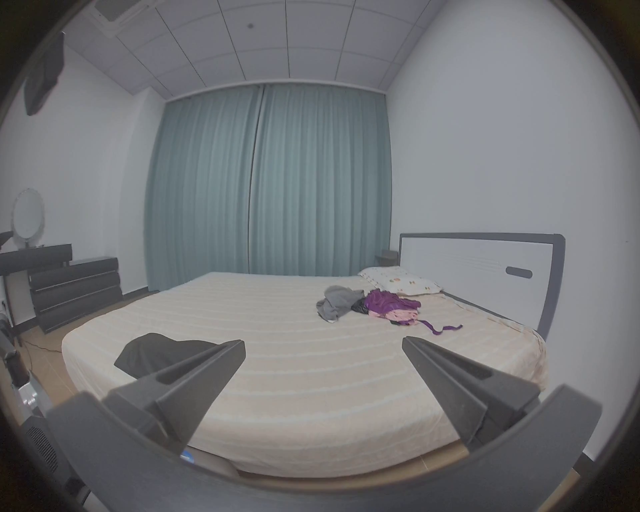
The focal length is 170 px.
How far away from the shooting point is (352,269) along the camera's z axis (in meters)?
2.075

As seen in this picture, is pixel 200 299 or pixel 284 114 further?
pixel 284 114

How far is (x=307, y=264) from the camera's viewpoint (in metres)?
1.990

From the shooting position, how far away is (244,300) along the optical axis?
3.089 feet

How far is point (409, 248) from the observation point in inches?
61.91

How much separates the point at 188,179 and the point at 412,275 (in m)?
2.685

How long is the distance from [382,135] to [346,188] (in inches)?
35.69

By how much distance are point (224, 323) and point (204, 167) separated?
2036 mm

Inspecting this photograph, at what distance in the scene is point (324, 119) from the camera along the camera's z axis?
180.4 centimetres

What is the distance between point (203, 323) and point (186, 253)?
1.733m

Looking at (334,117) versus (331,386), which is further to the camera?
(334,117)

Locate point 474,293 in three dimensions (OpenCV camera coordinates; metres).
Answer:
(0.933, 0.227, 0.817)

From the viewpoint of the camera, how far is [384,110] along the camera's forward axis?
183.8 centimetres

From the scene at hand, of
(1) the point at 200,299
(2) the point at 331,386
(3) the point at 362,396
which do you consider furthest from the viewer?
(1) the point at 200,299

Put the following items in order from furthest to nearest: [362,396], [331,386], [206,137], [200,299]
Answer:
[206,137], [200,299], [331,386], [362,396]

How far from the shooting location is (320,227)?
1.960m

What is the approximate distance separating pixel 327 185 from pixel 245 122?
1335mm

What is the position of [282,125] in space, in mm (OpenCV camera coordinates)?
(-454, -1581, 1771)

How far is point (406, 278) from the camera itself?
1197 mm

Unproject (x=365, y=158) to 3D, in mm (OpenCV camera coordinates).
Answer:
(556, -1186, 1904)

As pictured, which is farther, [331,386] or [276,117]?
[276,117]

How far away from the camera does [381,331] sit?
66.1 cm

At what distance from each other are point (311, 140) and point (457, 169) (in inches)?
62.56
